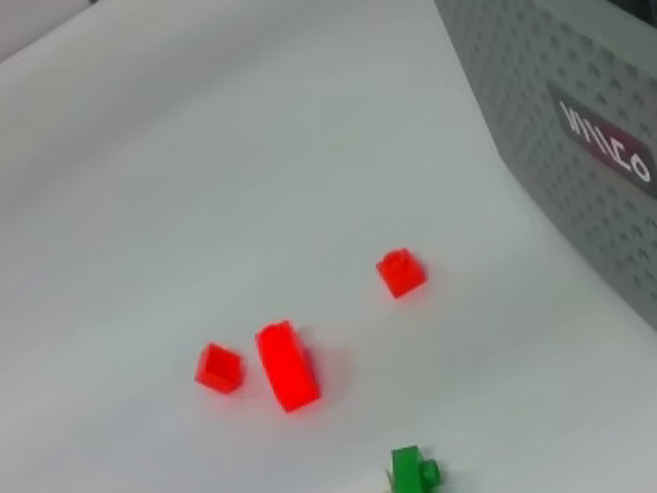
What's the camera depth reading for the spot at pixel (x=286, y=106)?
Maybe 24.1 inches.
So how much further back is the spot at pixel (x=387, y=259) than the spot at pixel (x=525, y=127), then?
Just about 2.7 inches.
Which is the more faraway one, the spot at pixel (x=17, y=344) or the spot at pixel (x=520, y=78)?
It's the spot at pixel (x=17, y=344).
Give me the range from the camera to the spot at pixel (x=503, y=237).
The spot at pixel (x=503, y=237) sits about 18.6 inches away.
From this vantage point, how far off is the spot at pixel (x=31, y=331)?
I'd estimate 22.4 inches.
